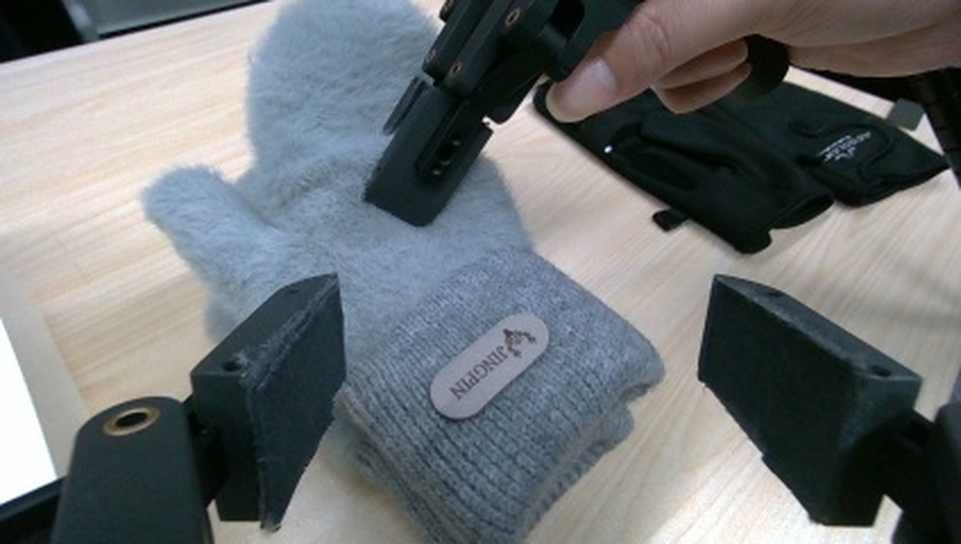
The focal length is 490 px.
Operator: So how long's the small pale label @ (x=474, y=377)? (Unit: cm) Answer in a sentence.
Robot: The true length of the small pale label @ (x=474, y=377), not its pixel size, is 4.0cm.
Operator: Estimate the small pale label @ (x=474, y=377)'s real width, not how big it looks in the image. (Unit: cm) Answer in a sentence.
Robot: Edge to edge, the small pale label @ (x=474, y=377) spans 1.5cm.
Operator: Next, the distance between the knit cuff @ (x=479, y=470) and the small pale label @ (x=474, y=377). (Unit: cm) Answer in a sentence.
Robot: Measured in 3D, the distance from the knit cuff @ (x=479, y=470) to the small pale label @ (x=474, y=377) is 2.4cm.
